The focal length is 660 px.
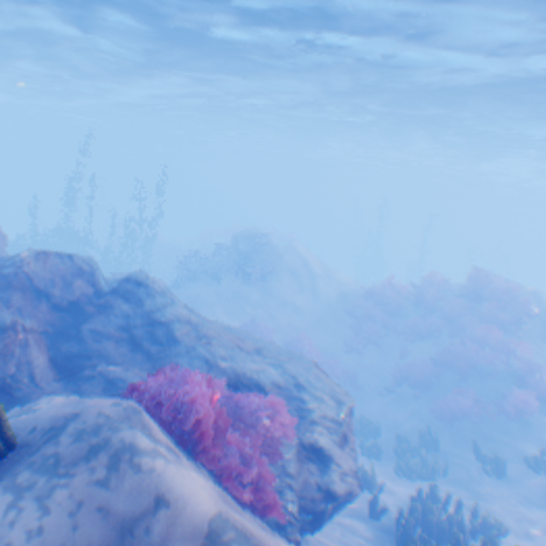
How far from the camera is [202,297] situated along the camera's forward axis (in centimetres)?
2865

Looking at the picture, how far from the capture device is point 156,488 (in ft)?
20.1

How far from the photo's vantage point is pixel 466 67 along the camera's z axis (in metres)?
27.7

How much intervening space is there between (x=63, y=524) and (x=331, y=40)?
2326cm

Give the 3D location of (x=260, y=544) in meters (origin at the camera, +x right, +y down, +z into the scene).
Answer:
(-0.16, 2.15, 5.96)

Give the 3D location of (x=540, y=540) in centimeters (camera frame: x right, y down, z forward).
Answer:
(534, 527, 1595)

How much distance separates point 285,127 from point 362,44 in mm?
28142

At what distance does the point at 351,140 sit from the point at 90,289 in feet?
150

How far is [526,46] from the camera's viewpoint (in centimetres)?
2389

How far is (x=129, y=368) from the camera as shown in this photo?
11.0m

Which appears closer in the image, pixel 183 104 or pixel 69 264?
pixel 69 264

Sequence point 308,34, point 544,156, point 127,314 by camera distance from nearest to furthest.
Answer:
point 127,314 → point 308,34 → point 544,156

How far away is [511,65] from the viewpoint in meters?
26.6

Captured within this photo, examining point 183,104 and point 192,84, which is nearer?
point 192,84

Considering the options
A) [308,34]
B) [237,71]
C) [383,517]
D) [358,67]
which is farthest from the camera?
[237,71]

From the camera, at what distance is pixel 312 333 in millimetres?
27517

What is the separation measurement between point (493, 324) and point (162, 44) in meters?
18.1

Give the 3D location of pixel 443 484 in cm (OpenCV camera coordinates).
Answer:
(416, 516, 1918)

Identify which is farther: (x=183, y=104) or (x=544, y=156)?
(x=544, y=156)

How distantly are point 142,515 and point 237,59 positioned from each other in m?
27.7

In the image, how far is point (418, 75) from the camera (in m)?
30.1

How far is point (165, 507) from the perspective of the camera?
6.00 meters

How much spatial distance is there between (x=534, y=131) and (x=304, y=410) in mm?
35156
